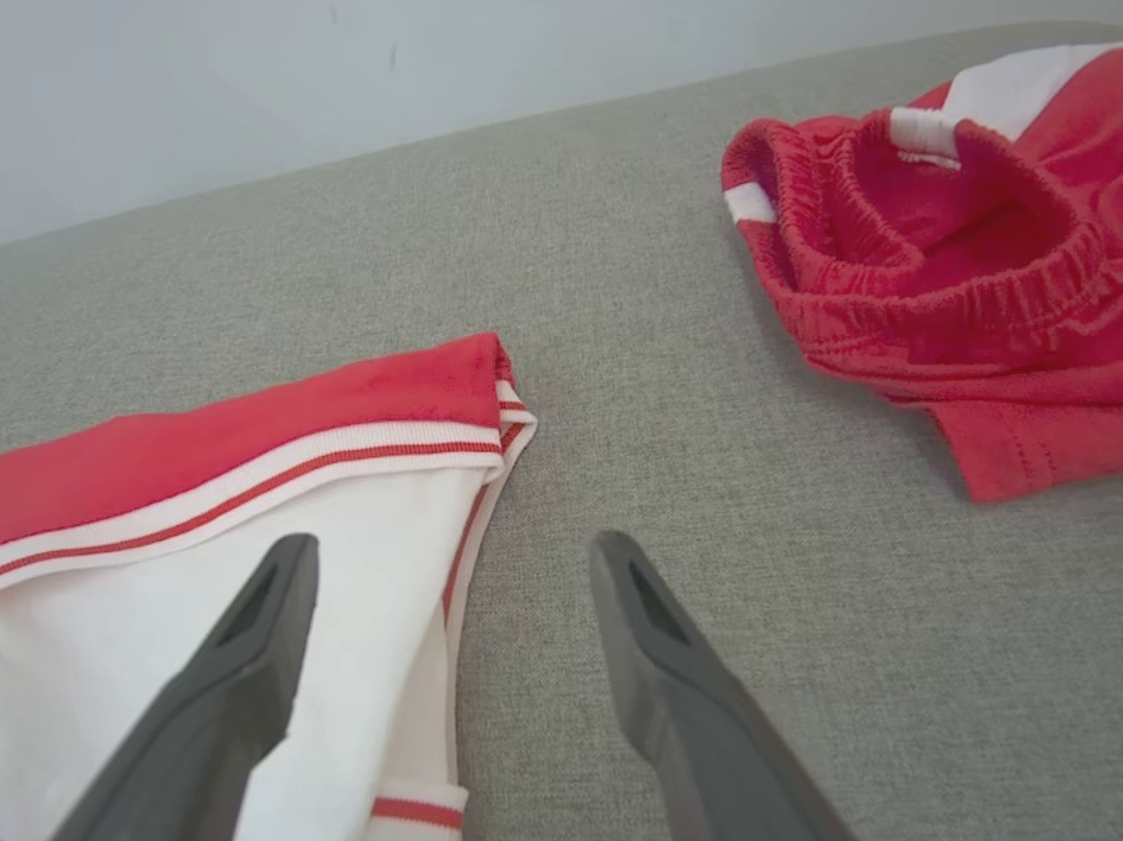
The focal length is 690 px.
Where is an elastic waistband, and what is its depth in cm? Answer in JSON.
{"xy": [978, 244], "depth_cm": 18.8}
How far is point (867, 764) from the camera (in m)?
0.15
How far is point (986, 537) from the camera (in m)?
0.17
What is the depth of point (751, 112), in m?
0.31
